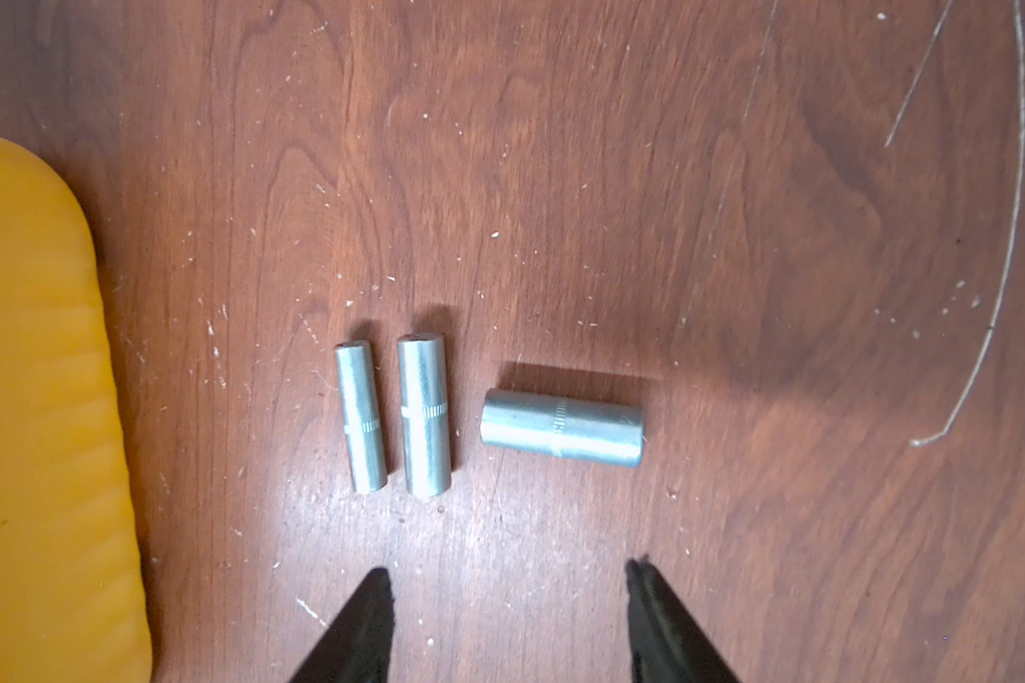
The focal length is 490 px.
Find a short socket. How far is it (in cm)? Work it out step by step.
Position in the image: (420, 348)
Opposite edges: (419, 334), (431, 497)
Span in the image = √((431 - 419)² + (497 - 334)²) = 163 px
Physical span ≈ 4.9 cm
Depth = focal length × physical span / span in the image = 490 × 4.9 / 163 = 14.7 cm
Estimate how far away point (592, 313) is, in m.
0.152
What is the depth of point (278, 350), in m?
0.173
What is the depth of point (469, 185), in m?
0.154
